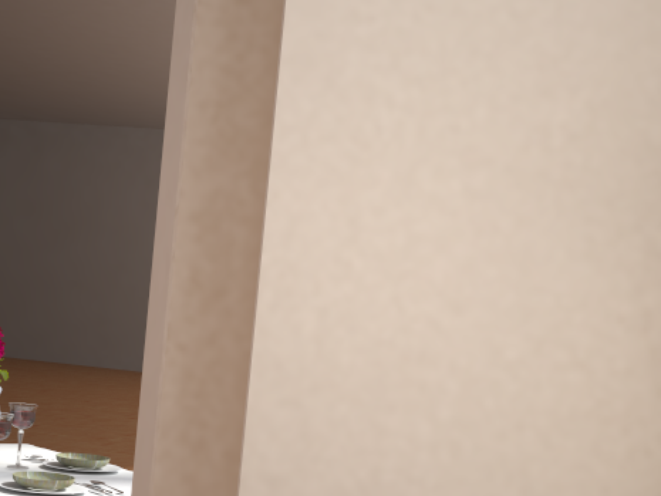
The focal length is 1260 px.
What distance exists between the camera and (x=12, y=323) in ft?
69.7

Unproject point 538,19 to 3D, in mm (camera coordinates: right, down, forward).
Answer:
(121, -132, 753)

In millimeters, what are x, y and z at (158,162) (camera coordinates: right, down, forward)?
(-2829, -1388, 20936)

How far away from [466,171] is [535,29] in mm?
91

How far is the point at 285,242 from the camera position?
2.54ft

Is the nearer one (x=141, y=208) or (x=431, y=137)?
(x=431, y=137)

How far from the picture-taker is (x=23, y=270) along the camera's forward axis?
69.9ft

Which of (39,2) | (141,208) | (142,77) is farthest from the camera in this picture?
(141,208)

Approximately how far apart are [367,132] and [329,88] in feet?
0.12

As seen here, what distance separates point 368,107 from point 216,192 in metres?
0.24

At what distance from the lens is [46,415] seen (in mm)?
11216

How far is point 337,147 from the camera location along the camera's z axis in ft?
2.53

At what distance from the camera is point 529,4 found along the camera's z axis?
755 millimetres

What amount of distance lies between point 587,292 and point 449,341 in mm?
85

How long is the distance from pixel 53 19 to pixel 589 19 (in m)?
13.4

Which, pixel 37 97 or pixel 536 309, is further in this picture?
pixel 37 97

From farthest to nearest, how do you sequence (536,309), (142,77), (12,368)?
(12,368)
(142,77)
(536,309)

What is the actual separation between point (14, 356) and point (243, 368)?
68.9 feet

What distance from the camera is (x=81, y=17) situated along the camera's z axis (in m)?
13.4

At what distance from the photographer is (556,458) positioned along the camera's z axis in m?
0.73

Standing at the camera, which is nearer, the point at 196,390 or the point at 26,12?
the point at 196,390

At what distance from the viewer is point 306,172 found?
0.78m

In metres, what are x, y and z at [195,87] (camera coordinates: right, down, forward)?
(-0.10, -0.12, 0.99)
